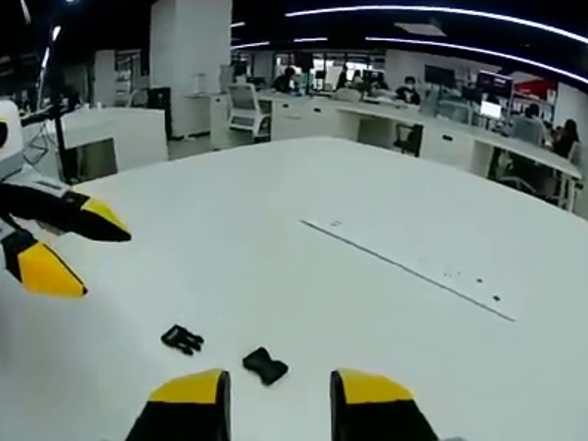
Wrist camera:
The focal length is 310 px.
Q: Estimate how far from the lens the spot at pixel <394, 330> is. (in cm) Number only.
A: 24.7
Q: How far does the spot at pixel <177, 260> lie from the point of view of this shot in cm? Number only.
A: 32.8
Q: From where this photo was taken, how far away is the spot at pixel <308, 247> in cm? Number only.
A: 36.8
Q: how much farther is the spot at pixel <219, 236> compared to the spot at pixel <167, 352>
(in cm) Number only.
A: 17.0
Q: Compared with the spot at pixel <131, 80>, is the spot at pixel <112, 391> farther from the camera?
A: Nope
